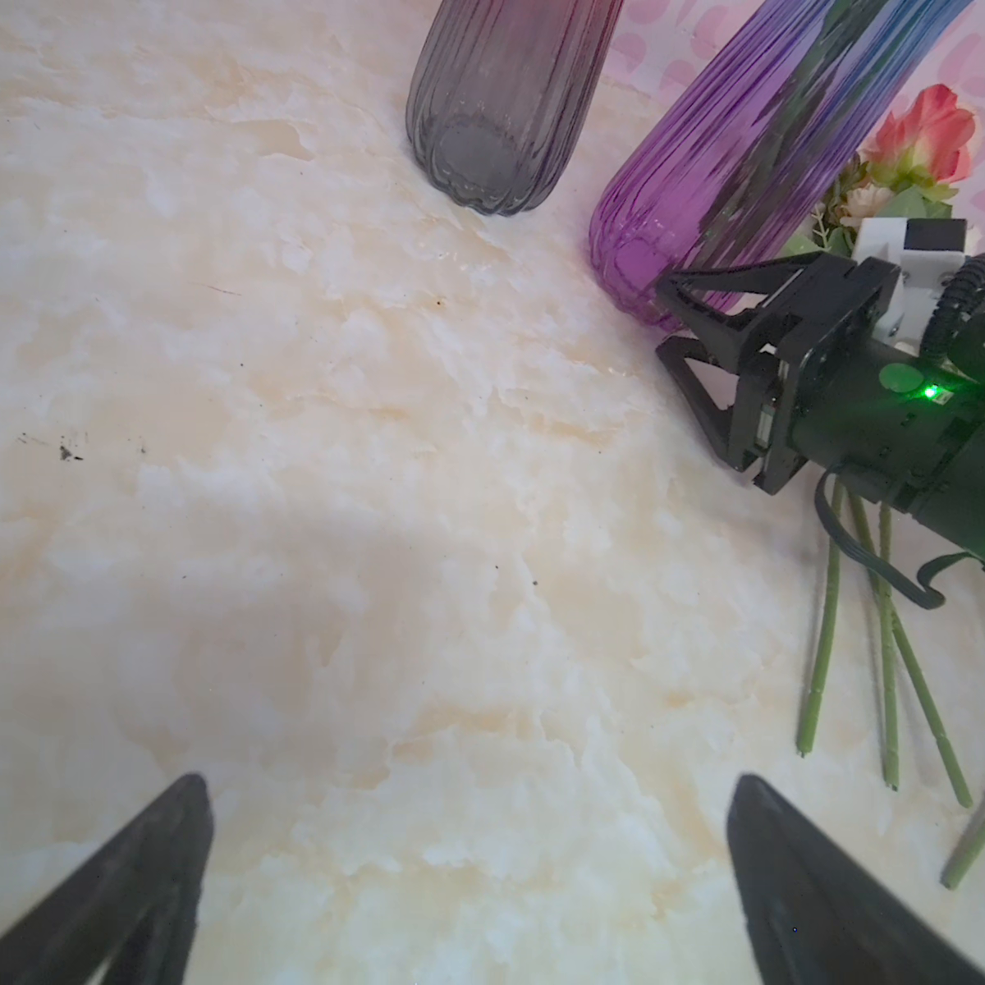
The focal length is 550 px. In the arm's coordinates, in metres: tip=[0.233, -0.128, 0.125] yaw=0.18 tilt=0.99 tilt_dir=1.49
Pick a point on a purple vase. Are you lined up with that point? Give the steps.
Purple vase: pixel (744, 152)
Spot straight below the gripper: (335, 807)
Gap right in the image: about 0.159 m
Gap up in the image: about 0.270 m
Image right, in the arm's axes = (cos(yaw), sin(yaw)) = (cos(0.18), sin(0.18)) = (0.984, 0.179)
Image up, in the arm's axes = (-sin(yaw), cos(yaw)) = (-0.179, 0.984)
Move = gap right * image right + gap up * image up = 0.159 * (0.984, 0.179) + 0.270 * (-0.179, 0.984) = (0.108, 0.294) m
New position = tip + move = (0.233, -0.128) + (0.108, 0.294) = (0.341, 0.166) m
Length of the move = sqrt(0.108^2 + 0.294^2) = 0.313 m
Lined up (within 0.02 m)? 0.313 >= 0.02, so no
